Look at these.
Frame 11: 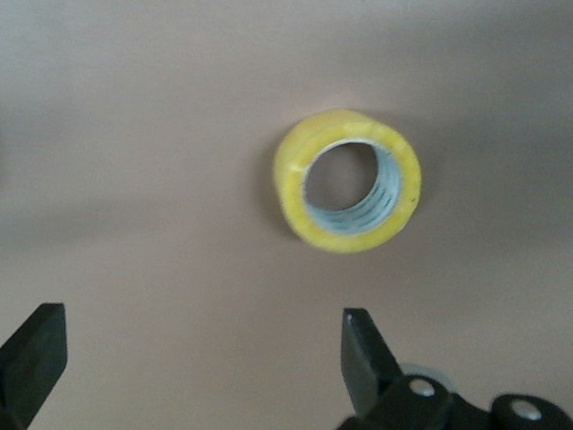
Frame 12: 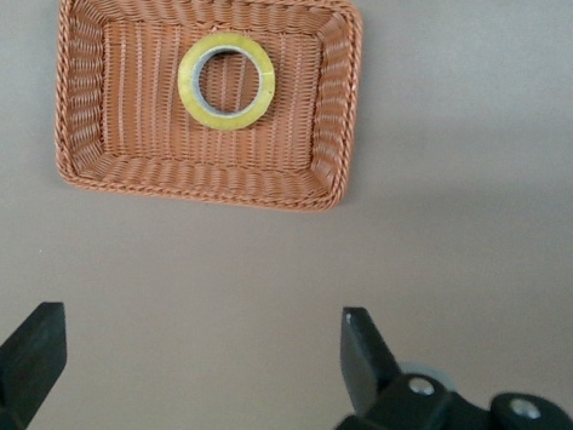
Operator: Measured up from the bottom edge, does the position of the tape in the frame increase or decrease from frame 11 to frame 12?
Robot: Increase.
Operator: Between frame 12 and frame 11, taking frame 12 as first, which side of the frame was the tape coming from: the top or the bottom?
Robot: The top.
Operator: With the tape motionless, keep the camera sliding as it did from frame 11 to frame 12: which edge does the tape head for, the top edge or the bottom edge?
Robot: The top edge.
